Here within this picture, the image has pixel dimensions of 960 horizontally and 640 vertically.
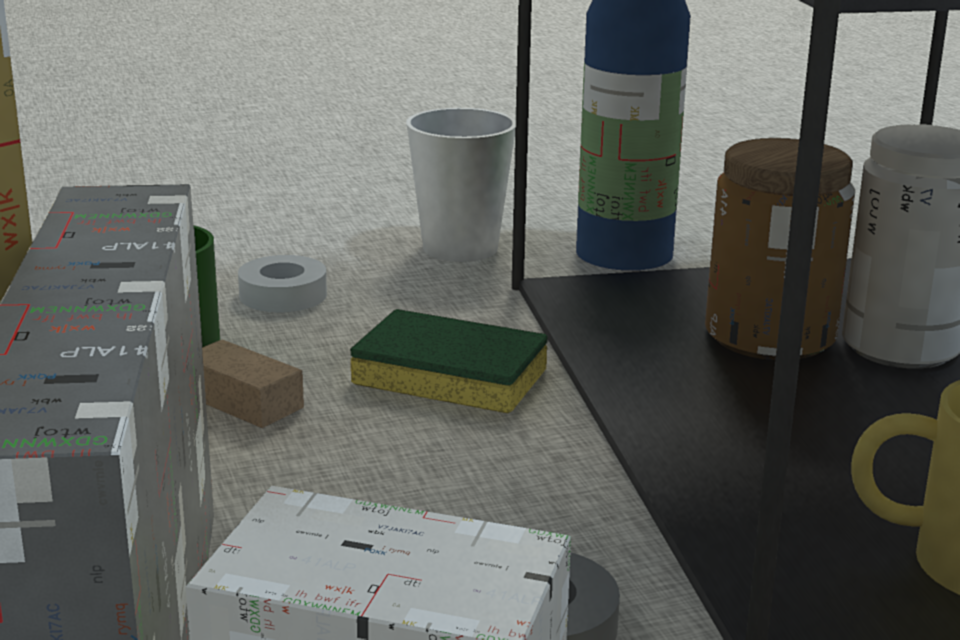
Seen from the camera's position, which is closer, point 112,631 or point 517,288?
point 112,631

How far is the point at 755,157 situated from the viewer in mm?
894

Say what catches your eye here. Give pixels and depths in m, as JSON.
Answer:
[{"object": "jar", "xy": [764, 245], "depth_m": 0.883}, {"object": "sponge", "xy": [450, 360], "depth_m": 0.868}]

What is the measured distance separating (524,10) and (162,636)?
1.838 ft

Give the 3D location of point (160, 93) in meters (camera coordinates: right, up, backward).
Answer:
(-0.344, 0.244, -1.535)

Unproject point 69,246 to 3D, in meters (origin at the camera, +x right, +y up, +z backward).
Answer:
(-0.172, 0.031, -0.595)

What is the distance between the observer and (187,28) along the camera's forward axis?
183.4 cm

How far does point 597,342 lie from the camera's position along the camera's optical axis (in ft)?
3.079

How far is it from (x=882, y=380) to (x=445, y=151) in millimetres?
355

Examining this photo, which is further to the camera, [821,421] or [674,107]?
[674,107]

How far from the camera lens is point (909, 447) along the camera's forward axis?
0.812 m

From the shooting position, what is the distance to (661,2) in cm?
100.5

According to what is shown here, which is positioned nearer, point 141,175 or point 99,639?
point 99,639

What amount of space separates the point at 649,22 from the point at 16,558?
67.9 centimetres

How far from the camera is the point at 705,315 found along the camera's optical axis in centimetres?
98.2

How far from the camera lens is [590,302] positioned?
1.000 m

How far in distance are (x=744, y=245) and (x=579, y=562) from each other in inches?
11.52

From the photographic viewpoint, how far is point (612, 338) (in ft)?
3.099
